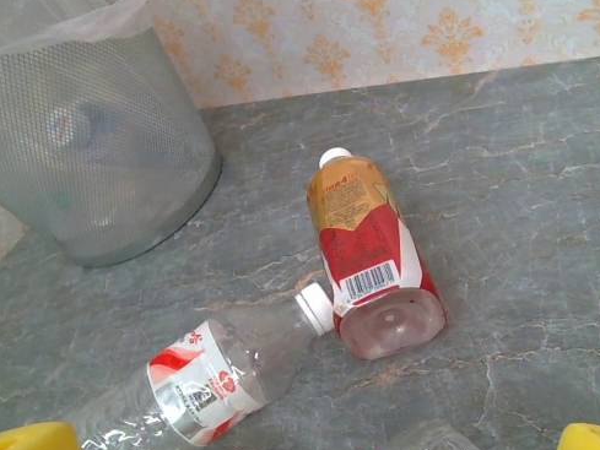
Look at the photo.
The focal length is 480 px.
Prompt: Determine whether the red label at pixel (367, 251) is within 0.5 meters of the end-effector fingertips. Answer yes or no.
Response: yes

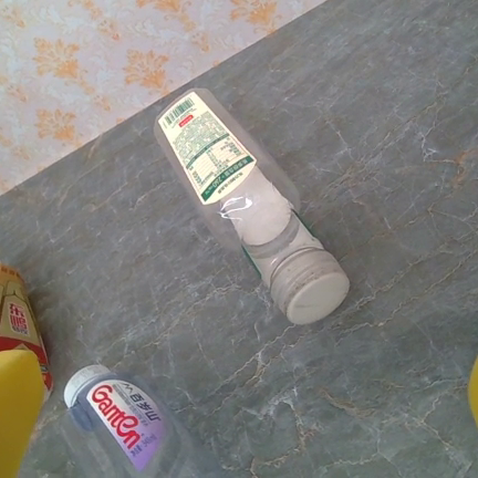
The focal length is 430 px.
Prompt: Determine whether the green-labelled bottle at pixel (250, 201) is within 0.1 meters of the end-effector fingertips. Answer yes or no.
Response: no

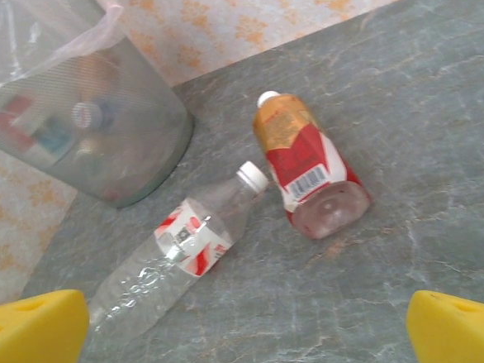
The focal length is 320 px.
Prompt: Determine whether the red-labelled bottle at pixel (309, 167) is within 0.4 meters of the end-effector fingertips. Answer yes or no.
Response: yes

